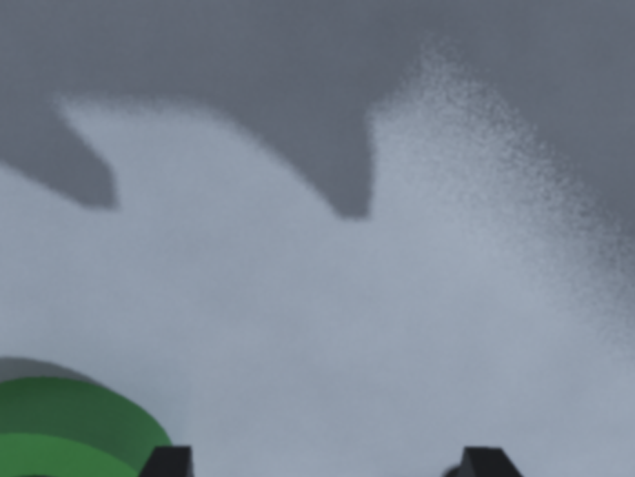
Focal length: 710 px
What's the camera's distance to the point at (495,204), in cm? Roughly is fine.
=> 16 centimetres
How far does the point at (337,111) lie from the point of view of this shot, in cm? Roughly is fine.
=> 15 centimetres
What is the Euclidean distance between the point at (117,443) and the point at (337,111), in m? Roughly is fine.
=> 0.10 metres
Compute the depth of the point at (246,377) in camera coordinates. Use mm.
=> 191 millimetres
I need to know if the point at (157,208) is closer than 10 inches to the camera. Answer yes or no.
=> yes
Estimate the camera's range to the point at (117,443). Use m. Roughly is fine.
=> 0.18 metres
